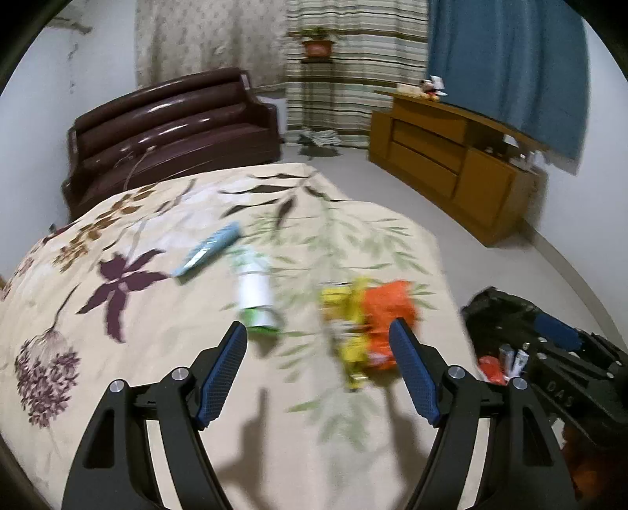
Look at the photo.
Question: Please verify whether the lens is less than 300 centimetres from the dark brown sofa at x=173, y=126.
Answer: Yes

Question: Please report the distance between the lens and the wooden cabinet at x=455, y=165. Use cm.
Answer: 118.7 centimetres

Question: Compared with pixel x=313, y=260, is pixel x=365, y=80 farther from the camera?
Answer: Yes

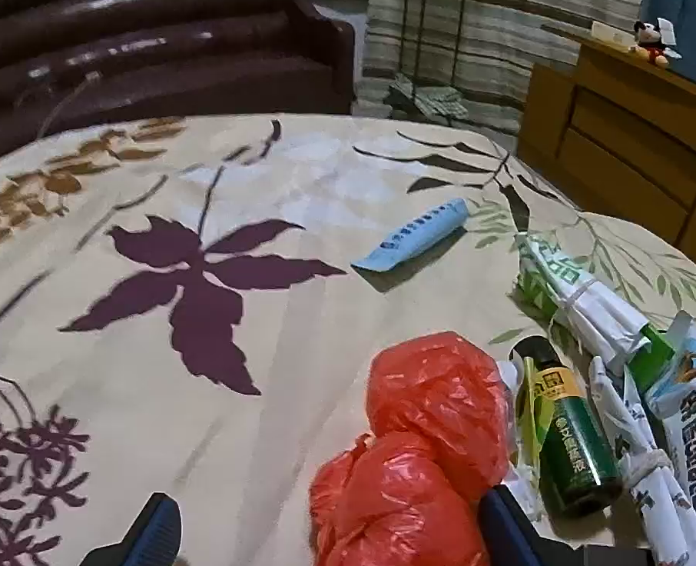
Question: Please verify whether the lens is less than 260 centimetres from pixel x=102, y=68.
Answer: Yes

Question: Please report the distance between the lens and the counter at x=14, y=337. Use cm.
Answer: 17.6 centimetres

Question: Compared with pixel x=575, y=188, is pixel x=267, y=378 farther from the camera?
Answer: No

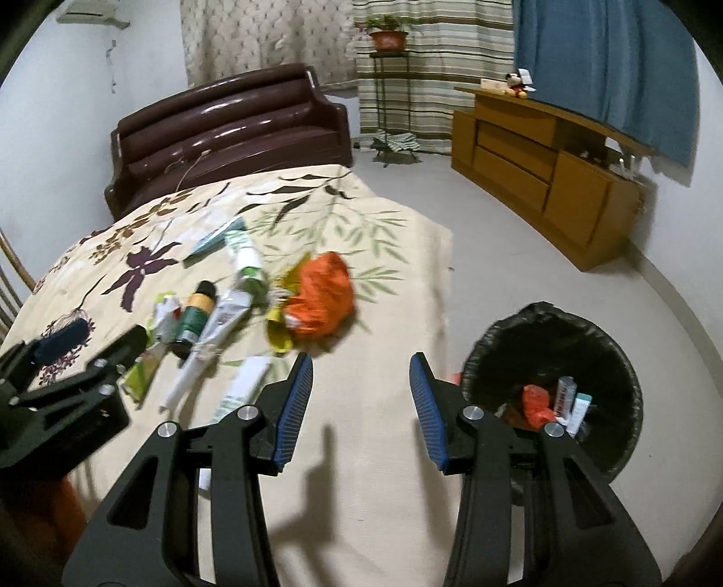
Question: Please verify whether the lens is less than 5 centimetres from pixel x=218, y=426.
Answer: No

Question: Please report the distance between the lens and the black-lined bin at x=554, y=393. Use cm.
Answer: 30.6 centimetres

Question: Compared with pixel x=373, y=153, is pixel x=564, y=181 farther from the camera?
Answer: No

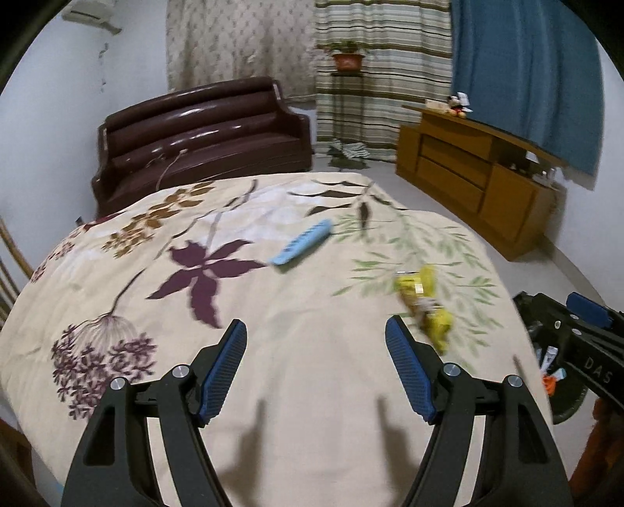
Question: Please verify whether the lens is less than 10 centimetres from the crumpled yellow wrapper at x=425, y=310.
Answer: No

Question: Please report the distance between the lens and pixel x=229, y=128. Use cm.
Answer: 188.2 centimetres

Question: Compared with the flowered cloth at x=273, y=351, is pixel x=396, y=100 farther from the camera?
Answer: Yes

